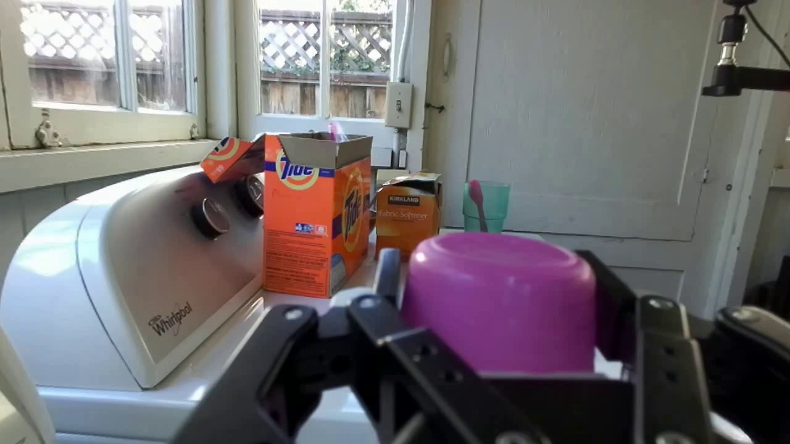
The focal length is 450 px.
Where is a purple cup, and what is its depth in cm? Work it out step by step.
Pixel: (500, 309)
Edges: (406, 299), (596, 306)
Size in the image = √((596 − 406)² + (306 − 299)²) = 190 px
Real size ≈ 5.4 cm
Depth = focal length × real size ÷ size in the image = 450 × 5.4 ÷ 190 = 12.8 cm
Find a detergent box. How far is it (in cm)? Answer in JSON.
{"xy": [300, 237], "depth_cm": 61.5}
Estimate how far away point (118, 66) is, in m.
0.89
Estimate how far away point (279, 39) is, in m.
1.27
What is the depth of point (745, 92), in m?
1.18
